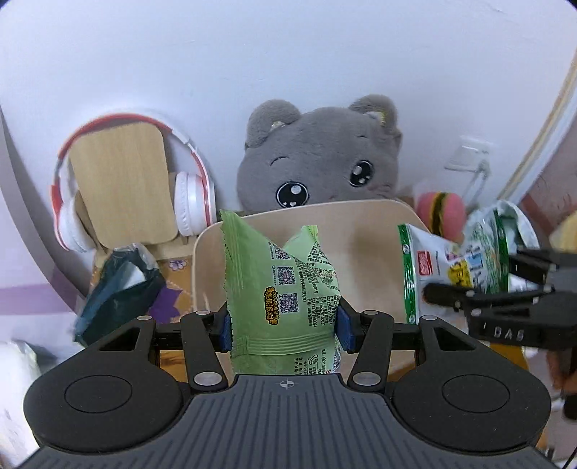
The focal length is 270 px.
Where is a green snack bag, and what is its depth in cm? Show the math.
Location: (283, 295)
Opposite edges: (226, 294), (338, 288)
Size in pixels = √((338 - 226)² + (294 - 288)²) = 112 px
Physical size ≈ 5.4 cm
Distance from the camera = focal length × physical size / size in pixels = 270 × 5.4 / 112 = 13.0 cm
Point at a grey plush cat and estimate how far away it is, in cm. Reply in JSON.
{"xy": [319, 155], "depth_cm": 32.8}
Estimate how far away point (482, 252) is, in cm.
18.7
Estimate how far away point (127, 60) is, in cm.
21.4
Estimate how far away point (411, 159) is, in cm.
46.2
